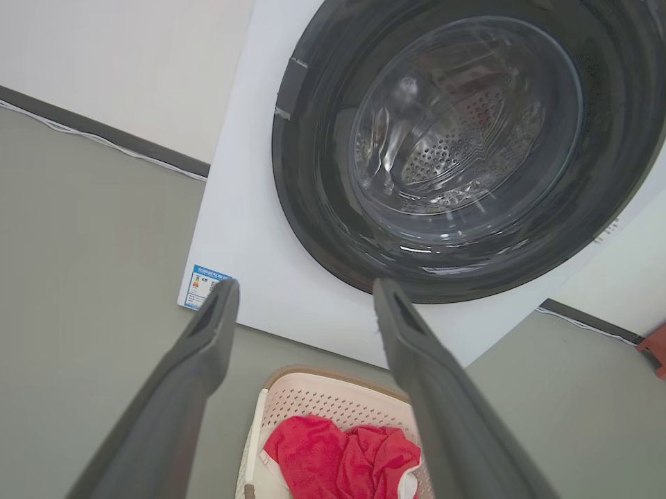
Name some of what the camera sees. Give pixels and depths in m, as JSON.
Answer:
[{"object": "basket", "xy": [326, 402], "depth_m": 0.550}]

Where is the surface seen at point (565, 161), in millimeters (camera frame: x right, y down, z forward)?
(319, -122, 488)

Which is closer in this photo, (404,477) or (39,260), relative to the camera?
(404,477)

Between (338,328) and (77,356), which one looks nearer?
(77,356)

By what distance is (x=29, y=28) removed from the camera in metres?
0.93

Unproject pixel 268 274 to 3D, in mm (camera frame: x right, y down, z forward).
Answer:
(-115, 46, 604)

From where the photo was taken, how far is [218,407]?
0.55 meters

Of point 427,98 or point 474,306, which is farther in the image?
point 474,306

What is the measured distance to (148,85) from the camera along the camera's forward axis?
104.1cm

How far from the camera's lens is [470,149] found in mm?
512

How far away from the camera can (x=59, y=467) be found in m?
0.40

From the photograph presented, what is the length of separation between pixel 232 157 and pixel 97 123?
0.94m

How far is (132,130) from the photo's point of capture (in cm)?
112.1

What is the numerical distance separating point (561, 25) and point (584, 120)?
124 millimetres

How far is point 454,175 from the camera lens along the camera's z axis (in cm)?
53.4

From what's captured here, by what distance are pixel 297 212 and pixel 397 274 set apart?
194 mm

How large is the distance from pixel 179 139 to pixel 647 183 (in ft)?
3.90

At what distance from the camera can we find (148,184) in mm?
986
